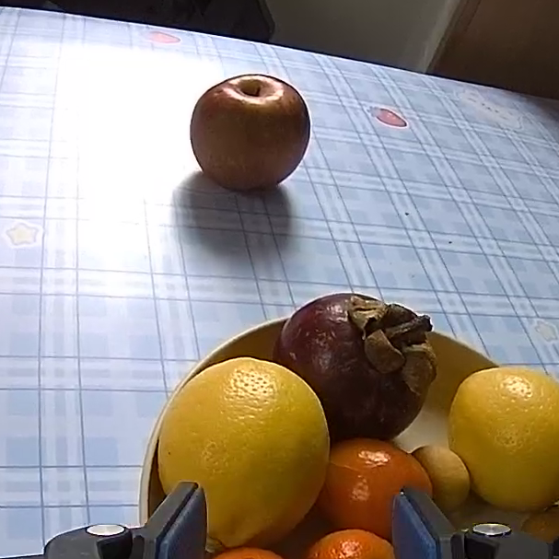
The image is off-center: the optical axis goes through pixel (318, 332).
Tell me the coordinates of the red apple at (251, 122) in the camera's frame of reference, where the axes are x forward, y left, z up, in cm.

(33.4, 2.4, 10.6)

